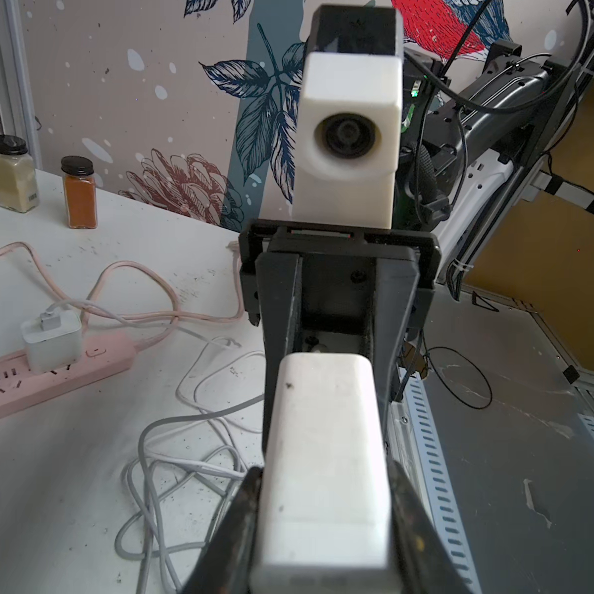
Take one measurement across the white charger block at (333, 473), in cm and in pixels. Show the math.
Physical span ≈ 2.9 cm
Opposite edges: (263, 473), (386, 473)
Span in pixels = 386 − 263 = 123 px
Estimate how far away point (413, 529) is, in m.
0.07
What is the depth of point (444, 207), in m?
0.28
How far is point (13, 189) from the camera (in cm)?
53.9
